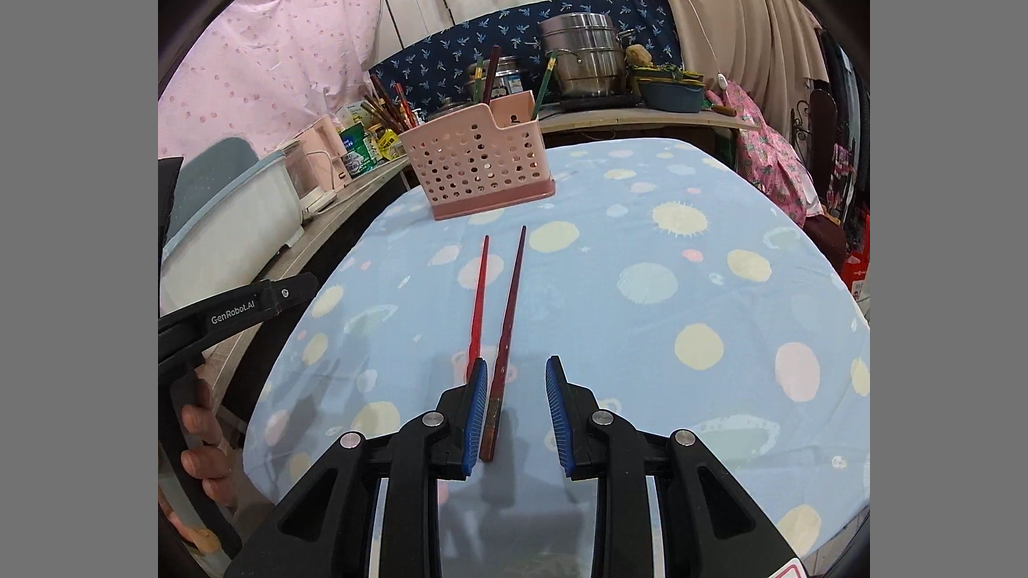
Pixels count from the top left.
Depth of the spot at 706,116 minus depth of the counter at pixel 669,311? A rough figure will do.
36 cm
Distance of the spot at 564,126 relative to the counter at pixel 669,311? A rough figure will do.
62 cm
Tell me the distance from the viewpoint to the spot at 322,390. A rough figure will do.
21 cm
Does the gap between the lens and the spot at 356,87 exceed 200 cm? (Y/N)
N
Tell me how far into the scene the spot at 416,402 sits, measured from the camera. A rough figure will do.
18 cm
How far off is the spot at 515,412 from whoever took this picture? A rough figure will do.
16 cm
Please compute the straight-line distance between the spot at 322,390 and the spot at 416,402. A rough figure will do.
12 cm
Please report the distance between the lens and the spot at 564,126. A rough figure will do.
59 cm
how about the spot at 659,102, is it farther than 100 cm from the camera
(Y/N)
N
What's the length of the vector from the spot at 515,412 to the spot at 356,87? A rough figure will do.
145 cm
